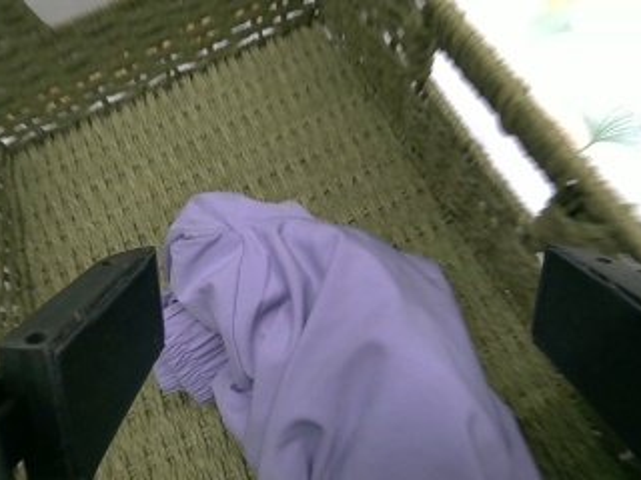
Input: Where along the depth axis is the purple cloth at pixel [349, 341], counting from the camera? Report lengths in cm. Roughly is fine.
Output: 15 centimeters
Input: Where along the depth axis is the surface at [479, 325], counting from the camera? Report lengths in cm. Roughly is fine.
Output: 22 centimeters
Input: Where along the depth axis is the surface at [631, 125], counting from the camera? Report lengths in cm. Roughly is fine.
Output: 25 centimeters
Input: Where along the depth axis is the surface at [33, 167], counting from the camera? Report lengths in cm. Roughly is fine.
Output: 29 centimeters
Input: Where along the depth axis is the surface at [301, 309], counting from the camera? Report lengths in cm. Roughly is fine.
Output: 17 centimeters
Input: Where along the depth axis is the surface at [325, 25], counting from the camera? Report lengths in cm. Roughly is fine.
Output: 31 centimeters
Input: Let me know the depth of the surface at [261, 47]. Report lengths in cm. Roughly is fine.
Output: 31 centimeters
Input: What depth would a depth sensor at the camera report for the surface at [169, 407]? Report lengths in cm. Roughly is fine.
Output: 22 centimeters
